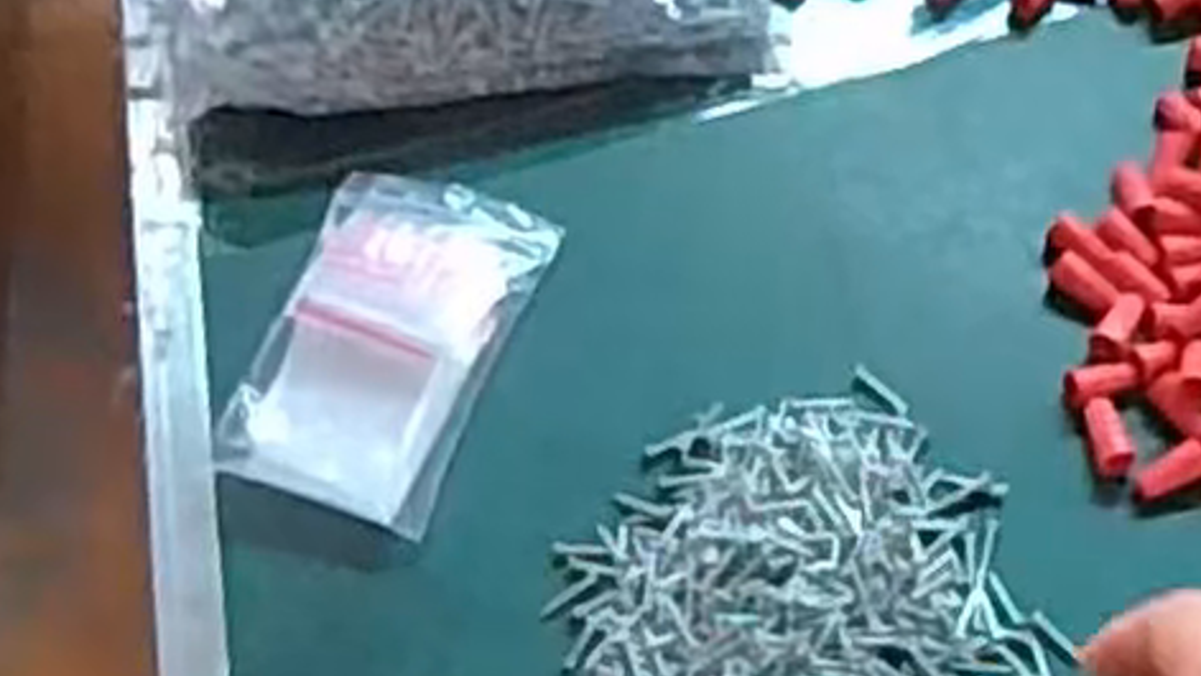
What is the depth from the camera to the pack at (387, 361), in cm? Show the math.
Edges: (461, 186), (307, 506)
Physical size parallel to the image plane ≈ 11.3 cm
Size in pixels = √((461 - 307)² + (506 - 186)²) = 355 px
Focal length ≈ 1850 px
Distance from the camera = focal length × physical size / size in pixels = 1850 × 11.3 / 355 = 58.9 cm
